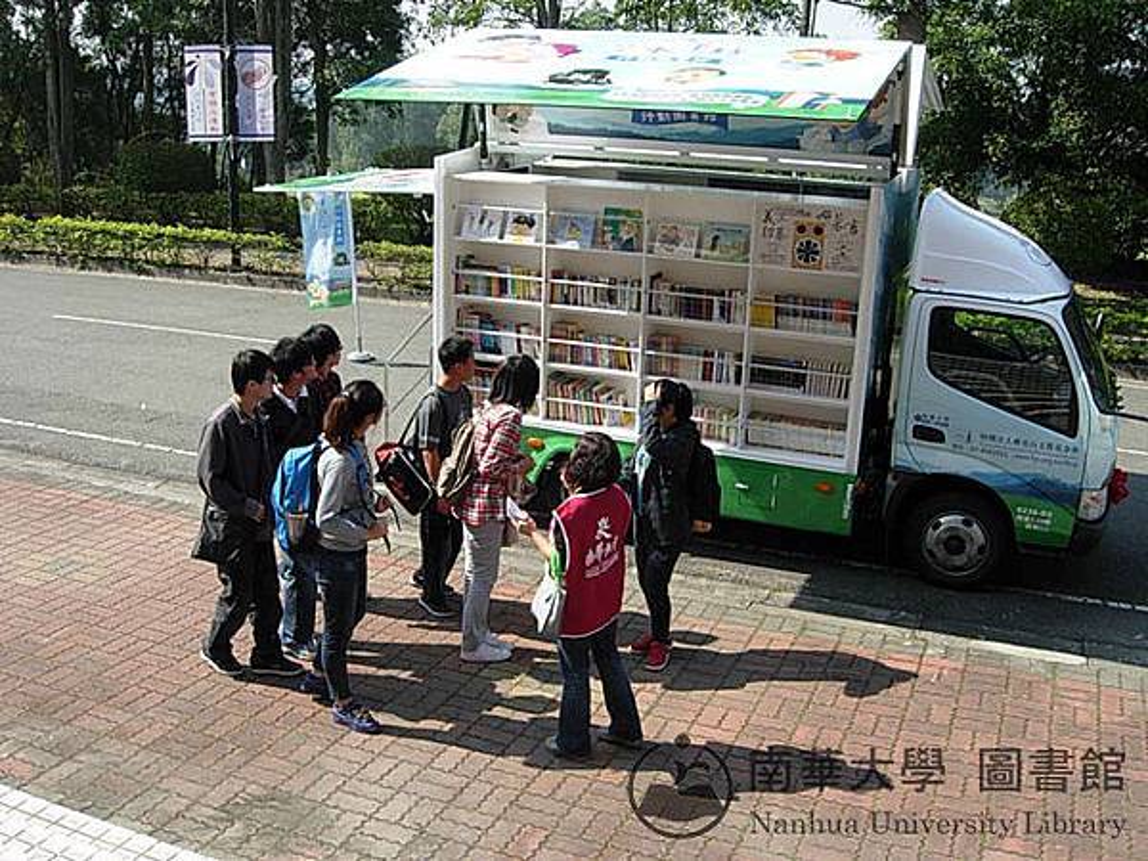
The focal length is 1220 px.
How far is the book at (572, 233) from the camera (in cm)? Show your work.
Opposite edges: (549, 230), (595, 230)
Physical size ~ 31.6 cm
Apparent size = 595 - 549 = 46 px
Depth = focal length * physical size / apparent size = 1220 * 31.6 / 46 = 838.1 cm
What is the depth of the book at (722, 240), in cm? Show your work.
Opposite edges: (700, 242), (750, 242)
Physical size ~ 33.2 cm
Apparent size = 750 - 700 = 50 px
Depth = focal length * physical size / apparent size = 1220 * 33.2 / 50 = 810.1 cm
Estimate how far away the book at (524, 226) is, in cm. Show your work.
Opposite edges: (504, 226), (540, 226)
Physical size ~ 25.7 cm
Apparent size = 540 - 504 = 36 px
Depth = focal length * physical size / apparent size = 1220 * 25.7 / 36 = 870.9 cm
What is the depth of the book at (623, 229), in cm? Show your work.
Opposite edges: (621, 207), (621, 251)
Physical size ~ 30.4 cm
Apparent size = 251 - 207 = 44 px
Depth = focal length * physical size / apparent size = 1220 * 30.4 / 44 = 842.9 cm
